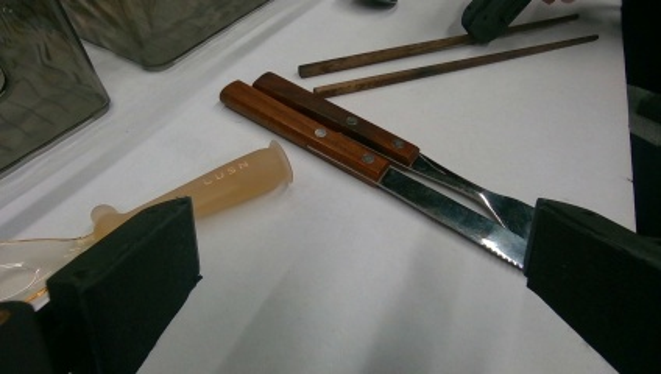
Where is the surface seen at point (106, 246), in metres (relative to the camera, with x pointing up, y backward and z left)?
(-0.011, -0.063, 0.042)

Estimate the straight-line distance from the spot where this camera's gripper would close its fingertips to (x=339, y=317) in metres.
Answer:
0.043

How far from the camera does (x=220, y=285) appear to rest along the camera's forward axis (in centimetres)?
12.9

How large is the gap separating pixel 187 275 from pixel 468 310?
10.4 cm

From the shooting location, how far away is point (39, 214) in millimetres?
140

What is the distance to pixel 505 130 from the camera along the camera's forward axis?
0.198 m

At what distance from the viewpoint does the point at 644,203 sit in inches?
6.90

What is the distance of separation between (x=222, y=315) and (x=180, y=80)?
144 millimetres

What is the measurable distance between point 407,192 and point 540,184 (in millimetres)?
75

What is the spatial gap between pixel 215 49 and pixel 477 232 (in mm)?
194

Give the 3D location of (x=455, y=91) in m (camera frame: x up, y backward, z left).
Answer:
(0.062, -0.217, -0.081)

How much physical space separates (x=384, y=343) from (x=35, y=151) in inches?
6.95

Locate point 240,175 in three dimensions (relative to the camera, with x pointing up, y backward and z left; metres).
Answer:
(0.005, -0.144, 0.038)

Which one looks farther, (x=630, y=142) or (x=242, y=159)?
(x=630, y=142)

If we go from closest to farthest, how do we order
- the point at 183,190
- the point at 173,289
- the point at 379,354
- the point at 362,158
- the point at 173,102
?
the point at 173,289 → the point at 379,354 → the point at 183,190 → the point at 362,158 → the point at 173,102

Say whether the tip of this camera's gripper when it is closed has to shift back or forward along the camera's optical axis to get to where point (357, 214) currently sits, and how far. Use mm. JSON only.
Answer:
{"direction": "forward", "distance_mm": 40}

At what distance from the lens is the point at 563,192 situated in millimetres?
172

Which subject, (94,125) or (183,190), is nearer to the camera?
(183,190)

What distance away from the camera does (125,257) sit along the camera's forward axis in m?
0.060

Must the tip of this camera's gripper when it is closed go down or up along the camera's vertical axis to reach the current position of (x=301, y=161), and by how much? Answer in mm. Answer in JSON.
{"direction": "up", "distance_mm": 20}

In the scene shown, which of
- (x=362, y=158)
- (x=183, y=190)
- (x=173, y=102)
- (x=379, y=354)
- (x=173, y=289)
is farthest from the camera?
(x=173, y=102)

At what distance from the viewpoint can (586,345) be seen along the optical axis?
0.126 meters

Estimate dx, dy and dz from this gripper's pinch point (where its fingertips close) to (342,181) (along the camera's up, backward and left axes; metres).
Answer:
(0.010, -0.050, 0.004)

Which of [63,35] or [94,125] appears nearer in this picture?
[63,35]

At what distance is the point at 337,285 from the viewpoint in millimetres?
132

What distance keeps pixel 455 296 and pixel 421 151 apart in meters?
0.078

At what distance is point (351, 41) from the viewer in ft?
0.795
